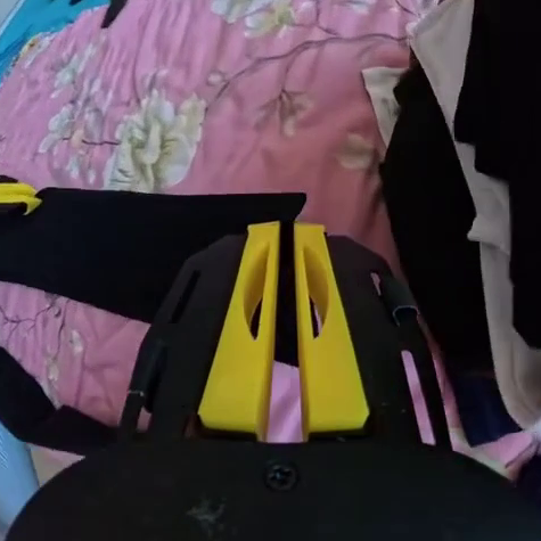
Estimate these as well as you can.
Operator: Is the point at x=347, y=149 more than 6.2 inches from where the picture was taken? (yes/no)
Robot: Yes
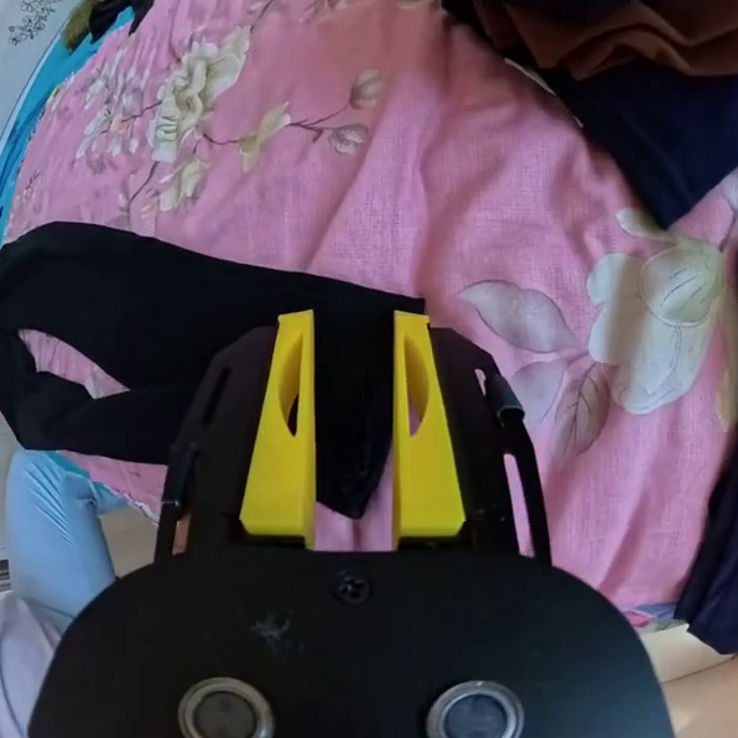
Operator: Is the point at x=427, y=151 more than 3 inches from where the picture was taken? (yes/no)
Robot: Yes
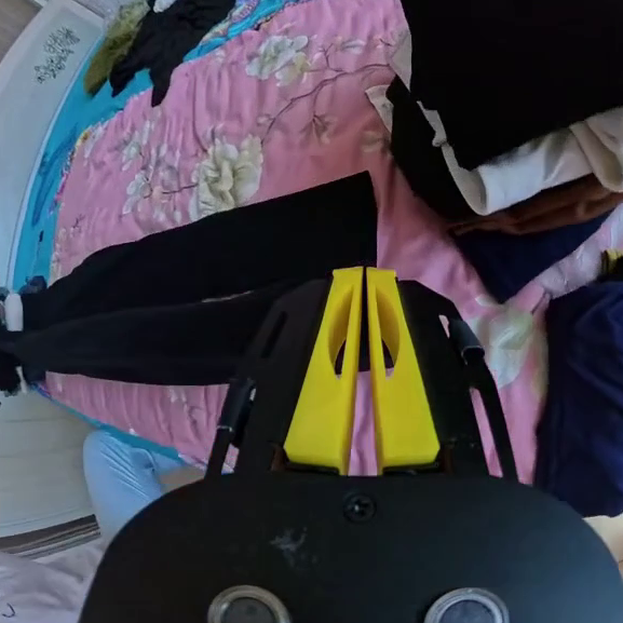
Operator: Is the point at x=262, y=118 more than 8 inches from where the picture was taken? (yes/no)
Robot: Yes
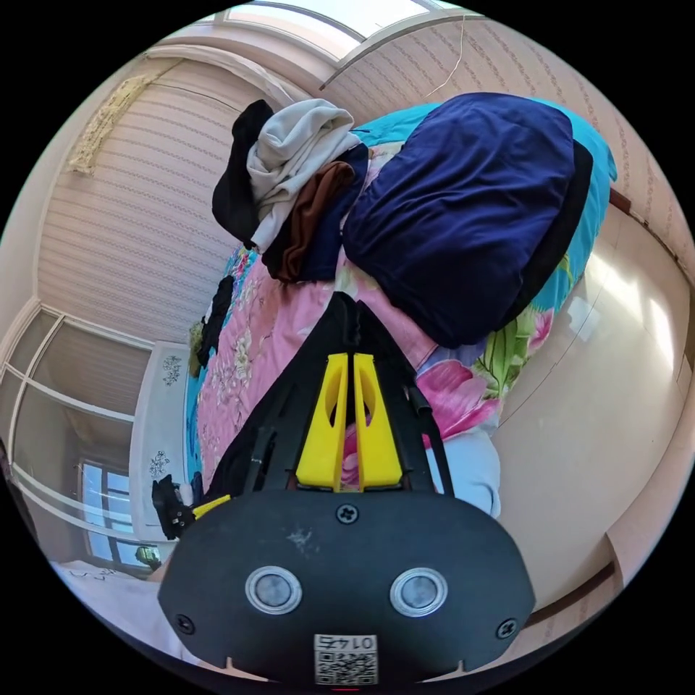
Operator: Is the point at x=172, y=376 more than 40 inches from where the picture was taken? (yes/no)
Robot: Yes
